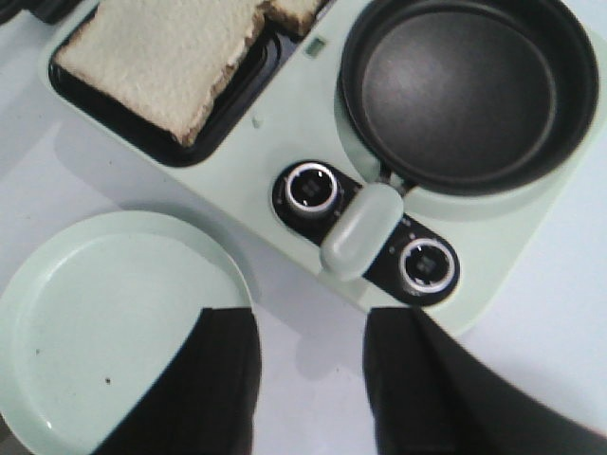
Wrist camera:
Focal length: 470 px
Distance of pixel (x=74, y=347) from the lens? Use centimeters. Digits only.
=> 34.0
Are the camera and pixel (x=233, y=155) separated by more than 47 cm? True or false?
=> False.
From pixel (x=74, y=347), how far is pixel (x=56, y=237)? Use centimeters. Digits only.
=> 8.0
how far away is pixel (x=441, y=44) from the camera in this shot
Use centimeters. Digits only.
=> 33.2
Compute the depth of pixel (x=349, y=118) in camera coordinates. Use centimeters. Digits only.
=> 31.5
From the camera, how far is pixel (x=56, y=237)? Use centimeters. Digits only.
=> 33.9
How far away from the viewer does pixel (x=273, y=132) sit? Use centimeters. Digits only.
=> 31.7
